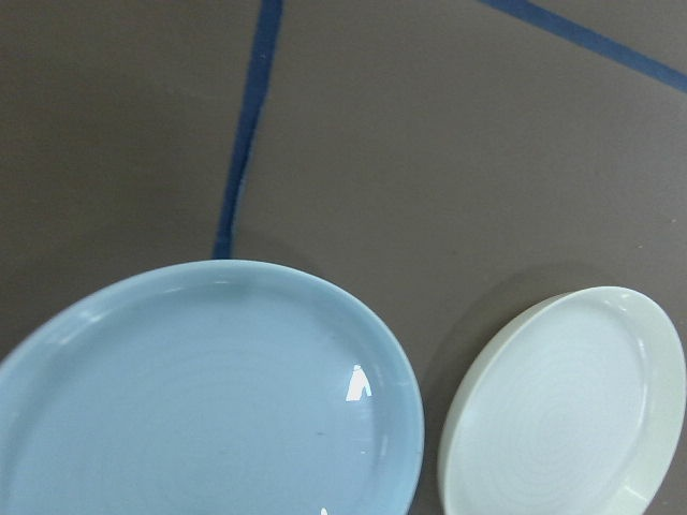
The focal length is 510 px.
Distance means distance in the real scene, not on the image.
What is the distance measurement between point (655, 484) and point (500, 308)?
18.6cm

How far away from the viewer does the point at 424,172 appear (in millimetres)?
244

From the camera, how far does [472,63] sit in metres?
0.247

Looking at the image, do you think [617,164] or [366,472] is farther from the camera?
[617,164]

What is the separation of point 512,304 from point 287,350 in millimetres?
132

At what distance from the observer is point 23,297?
0.185m

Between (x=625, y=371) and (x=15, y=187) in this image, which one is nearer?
(x=15, y=187)

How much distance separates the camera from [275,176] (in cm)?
21.6

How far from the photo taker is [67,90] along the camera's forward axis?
0.182 meters

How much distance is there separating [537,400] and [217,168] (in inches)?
8.59

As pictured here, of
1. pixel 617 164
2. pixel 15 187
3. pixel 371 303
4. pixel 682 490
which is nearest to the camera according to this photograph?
pixel 15 187

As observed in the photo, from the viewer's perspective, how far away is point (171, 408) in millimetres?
207

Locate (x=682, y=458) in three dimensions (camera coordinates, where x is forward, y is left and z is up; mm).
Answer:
(364, -245, -139)

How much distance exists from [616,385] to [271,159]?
0.257 metres

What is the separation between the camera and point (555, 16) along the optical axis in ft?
0.863

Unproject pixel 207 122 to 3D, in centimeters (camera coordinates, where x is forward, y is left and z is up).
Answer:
(20.2, 5.4, 5.8)

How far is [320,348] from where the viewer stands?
22.7 cm

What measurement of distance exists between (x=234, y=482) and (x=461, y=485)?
0.128 m

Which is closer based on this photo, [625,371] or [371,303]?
[371,303]

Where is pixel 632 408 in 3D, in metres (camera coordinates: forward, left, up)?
(0.328, -0.188, -0.092)

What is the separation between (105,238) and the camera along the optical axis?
0.193 meters

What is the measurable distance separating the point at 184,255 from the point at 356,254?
0.254 ft

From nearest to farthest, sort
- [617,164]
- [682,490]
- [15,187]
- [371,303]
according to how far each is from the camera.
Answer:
[15,187], [371,303], [617,164], [682,490]
